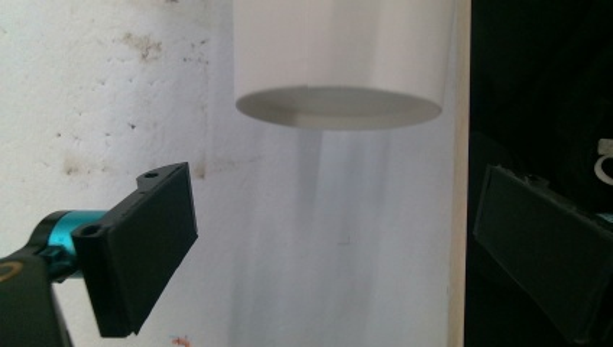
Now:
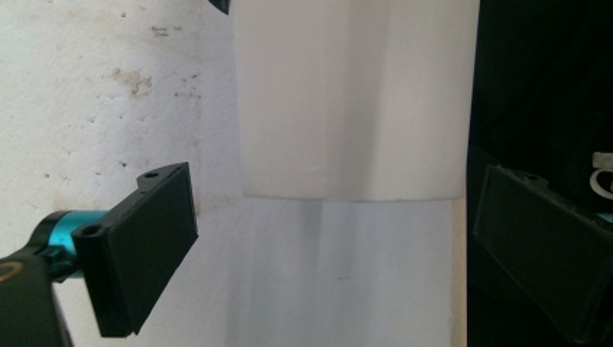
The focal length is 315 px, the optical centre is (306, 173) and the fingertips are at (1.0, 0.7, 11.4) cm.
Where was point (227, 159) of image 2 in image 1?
[232, 124]
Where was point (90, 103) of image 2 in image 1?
[101, 66]
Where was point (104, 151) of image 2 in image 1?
[114, 112]
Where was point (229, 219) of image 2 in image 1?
[233, 182]
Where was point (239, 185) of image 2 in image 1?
[243, 150]
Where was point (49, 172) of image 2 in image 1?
[61, 132]
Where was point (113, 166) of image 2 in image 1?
[122, 128]
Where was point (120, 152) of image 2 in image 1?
[129, 114]
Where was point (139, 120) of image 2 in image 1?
[148, 84]
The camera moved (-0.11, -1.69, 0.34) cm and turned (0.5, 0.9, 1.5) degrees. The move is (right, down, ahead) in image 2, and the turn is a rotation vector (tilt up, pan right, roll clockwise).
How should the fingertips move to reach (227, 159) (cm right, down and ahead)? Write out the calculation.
Same point in image 1: (232, 124)
Lens distortion: small
Without the rotation = (232, 124) rotated by (-0.5, -0.9, -1.5) degrees = (226, 129)
Disparity in y = 129 - 159 = -30 px
Pixels from centre = 129 - 173 = -44 px
Depth = (focal length * move down - pixels from centre * move ahead) / disparity = (315 * (-1.69) - (-44) * 0.34) / (-30) = (-532.35 - (-14.96)) / (-30) = -517.39 / (-30) = 17.2 cm
Right of the camera = (x - centre x) * depth / focal length = (227 - 306) * 17.2 / 315 = -4.3 cm
Down from the camera = (y - centre y) * depth / focal length = (159 - 173) * 17.2 / 315 = -0.8 cm
From the fingertips = (right, down, depth) - fingertips = (-4.3, -0.8, 17.2) - (1.0, 0.7, 11.4) = (-5.3, -1.5, 5.8) cm
Is that point where the fingertips would close? no
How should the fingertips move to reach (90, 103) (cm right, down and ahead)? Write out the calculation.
Same point in image 1: (101, 66)
Lens distortion: small
Without the rotation = (101, 66) rotated by (-0.5, -0.9, -1.5) degrees = (92, 73)
Disparity in y = 73 - 103 = -30 px
Pixels from centre = 73 - 173 = -100 px
Depth = (focal length * move down - pixels from centre * move ahead) / disparity = (315 * (-1.69) - (-100) * 0.34) / (-30) = (-532.35 - (-34)) / (-30) = -498.35 / (-30) = 16.6 cm
Right of the camera = (x - centre x) * depth / focal length = (90 - 306) * 16.6 / 315 = -11.4 cm
Down from the camera = (y - centre y) * depth / focal length = (103 - 173) * 16.6 / 315 = -3.7 cm
From the fingertips = (right, down, depth) - fingertips = (-11.4, -3.7, 16.6) - (1.0, 0.7, 11.4) = (-12.4, -4.4, 5.2) cm
Is that point where the fingertips would close? no
